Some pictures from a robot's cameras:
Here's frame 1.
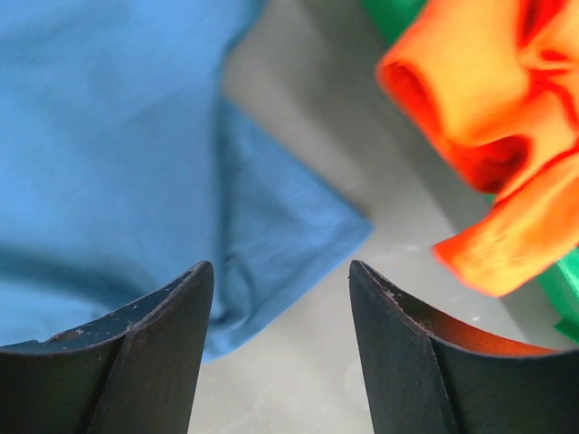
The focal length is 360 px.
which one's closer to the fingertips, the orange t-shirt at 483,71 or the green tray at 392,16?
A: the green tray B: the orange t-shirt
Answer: B
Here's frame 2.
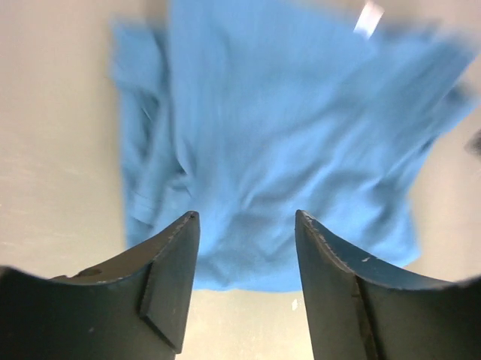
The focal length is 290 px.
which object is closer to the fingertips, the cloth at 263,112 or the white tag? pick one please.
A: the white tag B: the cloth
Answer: B
